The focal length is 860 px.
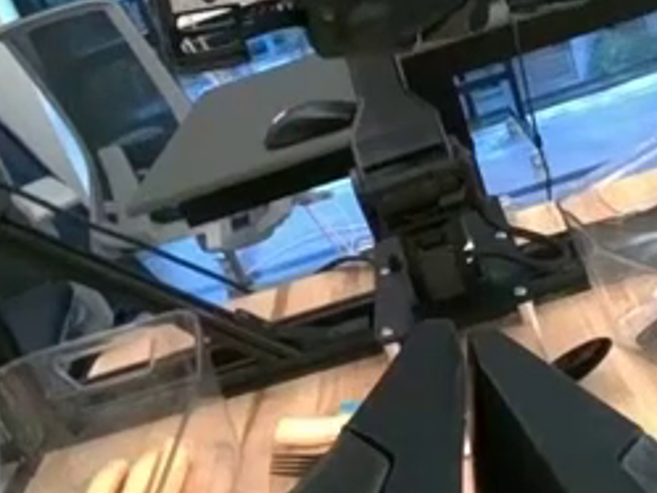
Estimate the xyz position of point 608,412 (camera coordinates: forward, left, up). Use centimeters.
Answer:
(7.8, -2.6, -1.5)

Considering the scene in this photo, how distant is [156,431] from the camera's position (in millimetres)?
688

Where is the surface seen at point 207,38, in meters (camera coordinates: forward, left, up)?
(0.345, 0.048, 0.084)

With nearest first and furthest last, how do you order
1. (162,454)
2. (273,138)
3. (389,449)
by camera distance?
1. (389,449)
2. (162,454)
3. (273,138)

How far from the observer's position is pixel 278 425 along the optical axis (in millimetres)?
620

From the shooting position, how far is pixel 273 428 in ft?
2.109

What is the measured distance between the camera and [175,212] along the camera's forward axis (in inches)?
43.46

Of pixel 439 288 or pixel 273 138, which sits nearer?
pixel 439 288

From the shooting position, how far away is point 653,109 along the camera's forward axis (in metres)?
3.167

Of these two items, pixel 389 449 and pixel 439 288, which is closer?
pixel 389 449

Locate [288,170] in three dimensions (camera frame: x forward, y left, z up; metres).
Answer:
(1.058, 0.046, 0.095)

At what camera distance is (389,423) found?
7.6 cm

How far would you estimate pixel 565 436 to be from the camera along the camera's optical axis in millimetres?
73

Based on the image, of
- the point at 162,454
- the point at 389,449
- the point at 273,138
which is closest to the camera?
the point at 389,449

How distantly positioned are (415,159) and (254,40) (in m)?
0.263

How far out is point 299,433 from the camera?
1.971 ft

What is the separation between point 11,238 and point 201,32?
376 millimetres

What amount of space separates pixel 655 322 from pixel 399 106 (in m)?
0.236

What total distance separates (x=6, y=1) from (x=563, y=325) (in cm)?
337.6

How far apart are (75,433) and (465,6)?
540mm

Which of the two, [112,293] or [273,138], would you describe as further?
[273,138]

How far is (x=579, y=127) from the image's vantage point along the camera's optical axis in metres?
3.282

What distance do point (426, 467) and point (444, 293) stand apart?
0.600 metres
